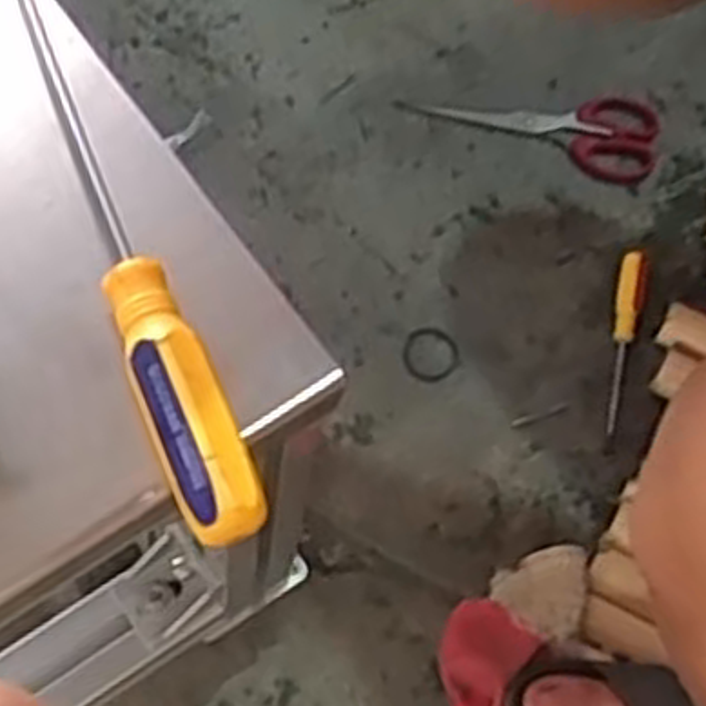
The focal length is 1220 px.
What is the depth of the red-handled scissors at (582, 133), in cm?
80.5
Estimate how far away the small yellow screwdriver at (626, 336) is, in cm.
74.9
